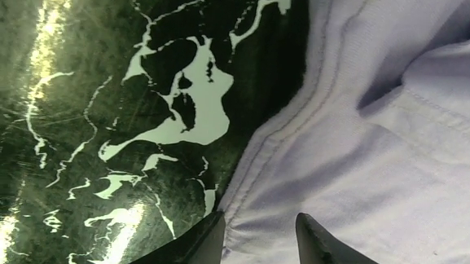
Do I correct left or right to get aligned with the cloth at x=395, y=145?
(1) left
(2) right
2

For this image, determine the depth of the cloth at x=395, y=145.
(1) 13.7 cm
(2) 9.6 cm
1

